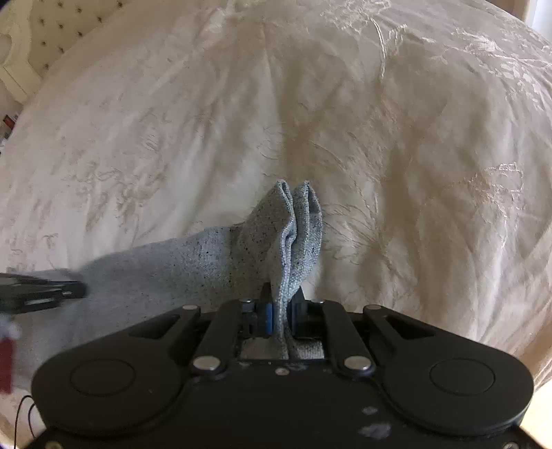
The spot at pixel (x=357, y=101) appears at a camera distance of 7.0 in.
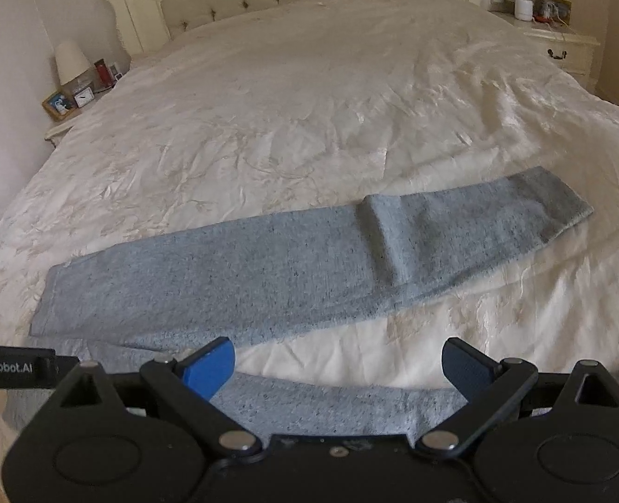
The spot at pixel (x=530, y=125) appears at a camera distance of 18.6 in.
